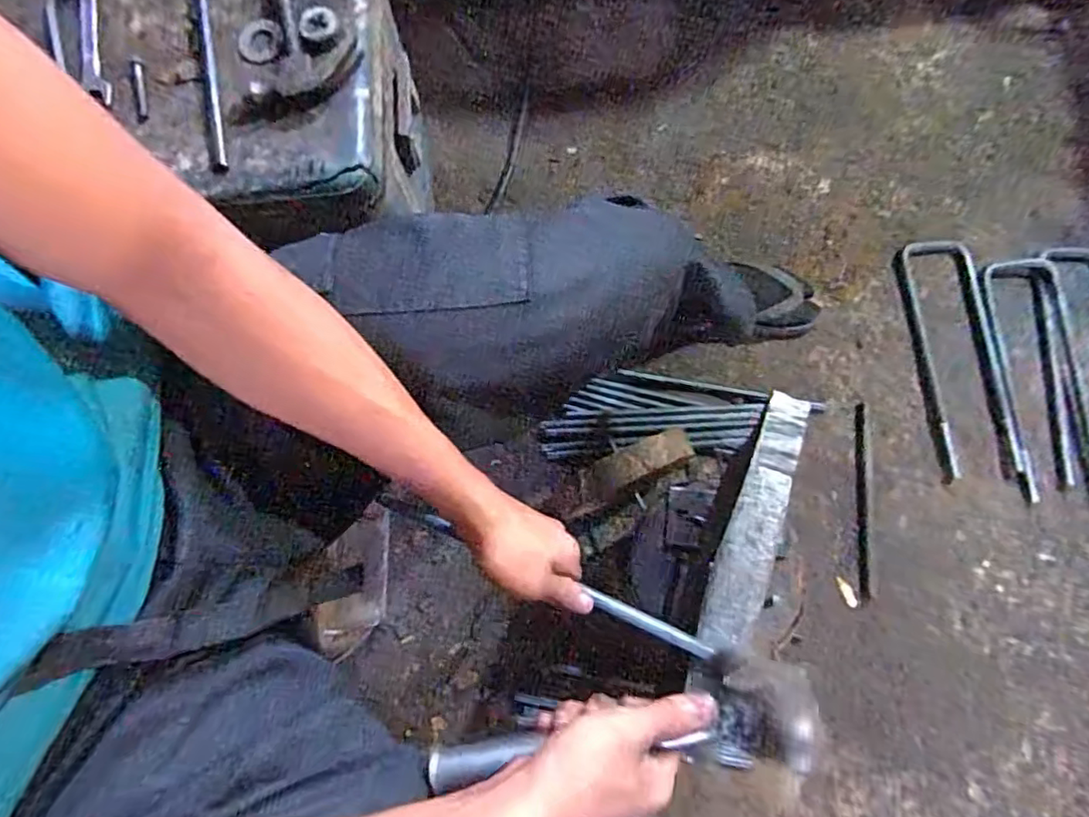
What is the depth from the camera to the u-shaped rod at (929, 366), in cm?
89.9
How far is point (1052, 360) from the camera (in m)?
0.893
